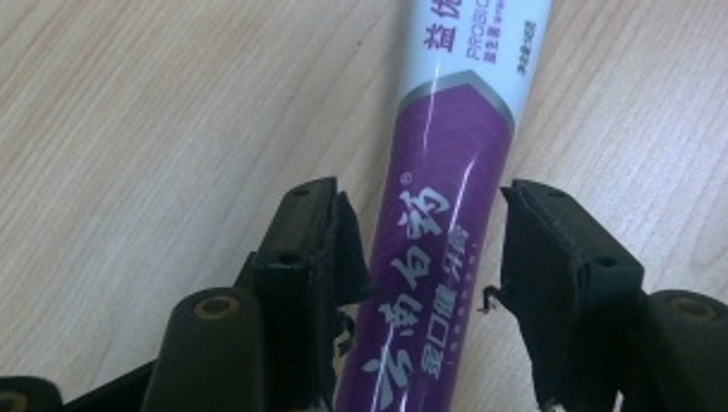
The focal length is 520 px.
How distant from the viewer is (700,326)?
0.212ft

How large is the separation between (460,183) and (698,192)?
0.242 feet

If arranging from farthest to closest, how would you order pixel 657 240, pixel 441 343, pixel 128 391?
pixel 657 240, pixel 441 343, pixel 128 391

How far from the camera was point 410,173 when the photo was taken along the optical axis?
13.1cm

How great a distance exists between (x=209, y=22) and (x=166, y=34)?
1.4cm

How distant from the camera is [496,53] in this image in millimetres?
138

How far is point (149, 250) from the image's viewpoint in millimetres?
160

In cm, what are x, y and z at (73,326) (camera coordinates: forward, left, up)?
(16.0, 8.9, -3.7)

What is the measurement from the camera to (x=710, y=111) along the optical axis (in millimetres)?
149

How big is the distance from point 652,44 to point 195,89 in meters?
0.140

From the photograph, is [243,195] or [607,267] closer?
[607,267]

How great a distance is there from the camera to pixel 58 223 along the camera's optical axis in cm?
16.4

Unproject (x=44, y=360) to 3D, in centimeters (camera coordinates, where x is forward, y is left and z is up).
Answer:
(16.0, 9.8, -4.7)

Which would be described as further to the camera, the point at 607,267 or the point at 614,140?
the point at 614,140

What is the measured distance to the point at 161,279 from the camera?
0.522ft

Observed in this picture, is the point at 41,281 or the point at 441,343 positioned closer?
the point at 441,343

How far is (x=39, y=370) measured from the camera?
0.525ft

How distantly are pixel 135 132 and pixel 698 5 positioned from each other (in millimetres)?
176

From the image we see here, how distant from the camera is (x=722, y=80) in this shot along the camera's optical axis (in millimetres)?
149

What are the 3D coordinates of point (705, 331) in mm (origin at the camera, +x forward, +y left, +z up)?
(64, -43, -16)

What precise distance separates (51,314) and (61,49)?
0.085 metres

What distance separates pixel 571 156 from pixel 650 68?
0.036 meters

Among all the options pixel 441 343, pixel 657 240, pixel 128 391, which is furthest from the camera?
pixel 657 240
